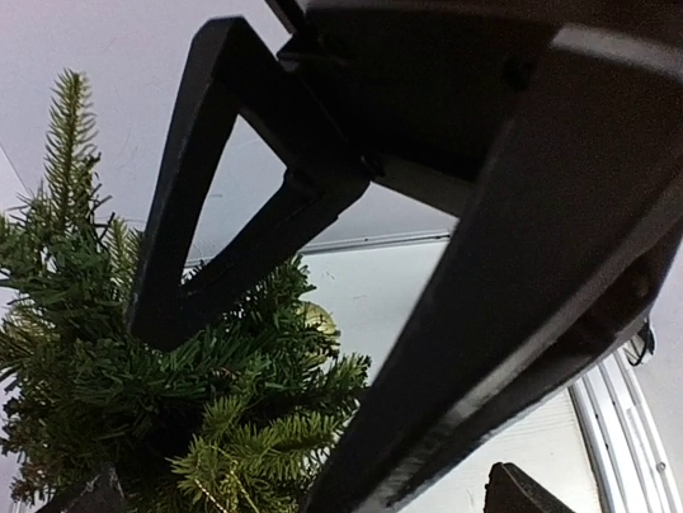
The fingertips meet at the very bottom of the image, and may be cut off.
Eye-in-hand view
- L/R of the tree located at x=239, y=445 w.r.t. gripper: Left.
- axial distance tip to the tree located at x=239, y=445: 1 in.
